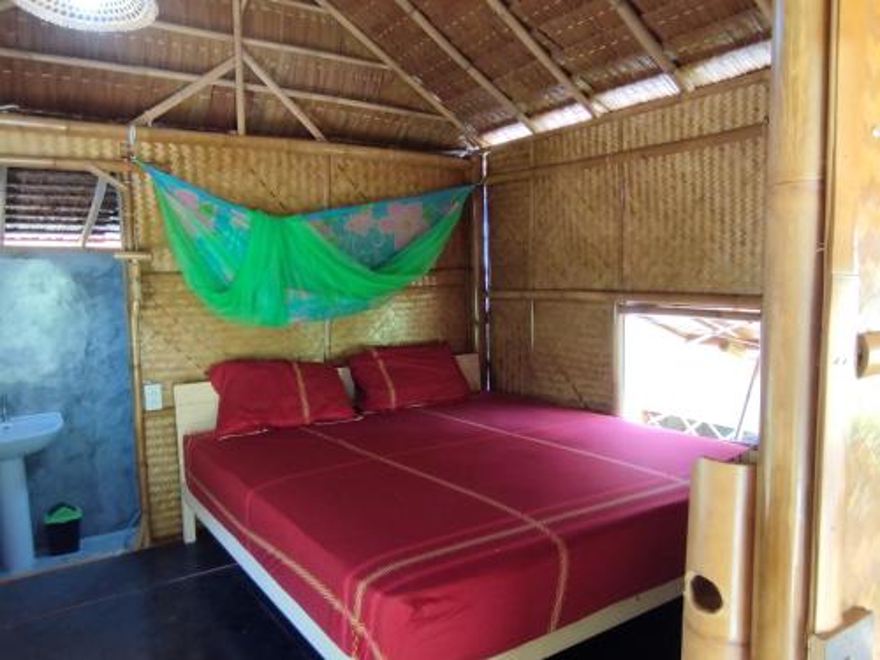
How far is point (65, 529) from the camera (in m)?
3.699
